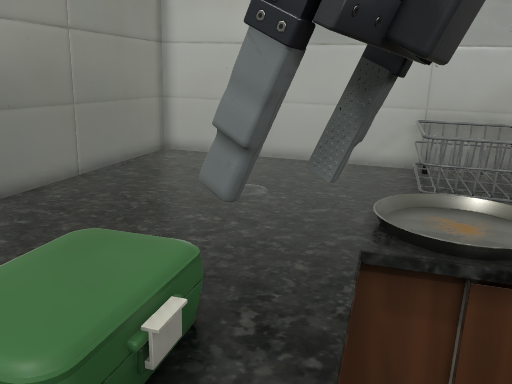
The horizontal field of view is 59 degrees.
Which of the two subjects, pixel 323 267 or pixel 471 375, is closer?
pixel 323 267

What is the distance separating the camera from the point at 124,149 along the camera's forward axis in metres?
1.114

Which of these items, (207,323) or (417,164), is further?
(417,164)

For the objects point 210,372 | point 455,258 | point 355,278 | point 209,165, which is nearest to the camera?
point 209,165

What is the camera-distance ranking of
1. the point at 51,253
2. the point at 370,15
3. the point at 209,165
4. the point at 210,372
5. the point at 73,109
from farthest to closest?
1. the point at 73,109
2. the point at 51,253
3. the point at 210,372
4. the point at 209,165
5. the point at 370,15

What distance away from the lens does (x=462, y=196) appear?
2.565ft

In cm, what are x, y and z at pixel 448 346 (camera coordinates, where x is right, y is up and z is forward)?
(26.8, -21.5, 62.6)

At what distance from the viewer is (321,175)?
0.924 feet

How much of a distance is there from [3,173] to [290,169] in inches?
23.64

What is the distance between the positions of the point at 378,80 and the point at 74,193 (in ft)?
2.268

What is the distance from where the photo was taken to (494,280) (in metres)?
0.548

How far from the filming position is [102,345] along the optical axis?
0.260m

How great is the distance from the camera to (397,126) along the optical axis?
1113 mm

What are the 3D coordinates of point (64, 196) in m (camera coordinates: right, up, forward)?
(-0.338, -0.008, 0.794)

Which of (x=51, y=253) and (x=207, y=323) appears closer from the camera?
(x=51, y=253)

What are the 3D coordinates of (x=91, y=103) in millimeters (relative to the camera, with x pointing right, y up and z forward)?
(-357, 192, 975)

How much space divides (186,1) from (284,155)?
483 millimetres

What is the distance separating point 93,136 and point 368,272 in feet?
2.203

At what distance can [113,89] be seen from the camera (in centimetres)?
104.5

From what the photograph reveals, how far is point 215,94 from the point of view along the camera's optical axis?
1229mm

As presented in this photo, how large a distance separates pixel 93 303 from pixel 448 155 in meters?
1.003

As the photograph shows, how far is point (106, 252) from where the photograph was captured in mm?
369

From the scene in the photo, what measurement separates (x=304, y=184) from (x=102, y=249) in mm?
608
